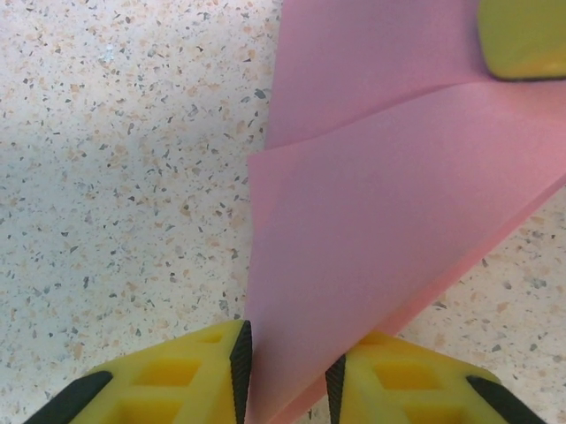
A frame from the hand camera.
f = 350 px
Q1. Please determine how far apart the spot at pixel (113, 409) and the speckled table located at (107, 177) are. No need to be exact. Reply in plain English.
A1. It's about 10 cm.

Q2. Tell me which of the spot at pixel (503, 296) and the speckled table located at (107, 177) sits nearer to the lens. Reply in plain English.
A2. The spot at pixel (503, 296) is closer.

Q3. Order the spot at pixel (267, 185) and the spot at pixel (113, 409) by distance to the camera: which is closest? Reply in plain English.
A3. the spot at pixel (113, 409)

